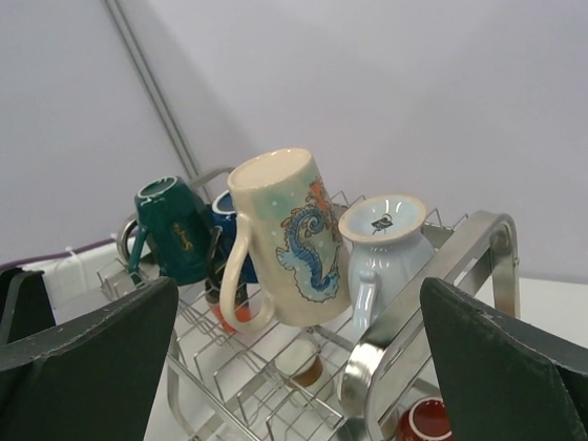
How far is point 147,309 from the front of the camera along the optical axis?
122mm

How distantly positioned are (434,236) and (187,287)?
28.7cm

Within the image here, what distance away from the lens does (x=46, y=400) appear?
2.96 inches

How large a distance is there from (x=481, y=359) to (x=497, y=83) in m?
0.640

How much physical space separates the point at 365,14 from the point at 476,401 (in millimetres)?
690

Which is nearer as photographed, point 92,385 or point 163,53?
point 92,385

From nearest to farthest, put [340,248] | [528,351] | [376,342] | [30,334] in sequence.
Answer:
[528,351]
[376,342]
[340,248]
[30,334]

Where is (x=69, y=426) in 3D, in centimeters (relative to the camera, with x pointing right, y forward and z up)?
(-4.5, 8.2, -4.1)

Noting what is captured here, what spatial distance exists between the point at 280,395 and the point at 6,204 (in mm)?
614

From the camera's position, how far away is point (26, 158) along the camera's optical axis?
2.622 ft

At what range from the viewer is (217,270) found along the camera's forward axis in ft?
1.401

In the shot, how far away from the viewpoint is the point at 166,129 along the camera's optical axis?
1.042m

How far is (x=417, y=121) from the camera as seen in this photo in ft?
2.376

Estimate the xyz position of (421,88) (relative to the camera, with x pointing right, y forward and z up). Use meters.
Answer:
(0.215, 0.689, 0.222)

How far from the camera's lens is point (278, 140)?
91.1 centimetres

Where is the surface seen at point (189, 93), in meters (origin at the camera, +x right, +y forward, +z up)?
(-0.243, 0.972, 0.295)

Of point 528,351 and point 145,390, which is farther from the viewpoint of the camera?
point 145,390

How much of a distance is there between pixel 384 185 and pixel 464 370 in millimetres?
750

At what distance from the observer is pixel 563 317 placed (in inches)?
26.75

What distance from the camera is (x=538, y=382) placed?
7.3 centimetres

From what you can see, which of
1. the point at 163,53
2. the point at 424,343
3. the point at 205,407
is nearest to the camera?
the point at 424,343

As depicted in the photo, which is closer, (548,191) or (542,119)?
(542,119)

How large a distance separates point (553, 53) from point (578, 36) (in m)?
0.033
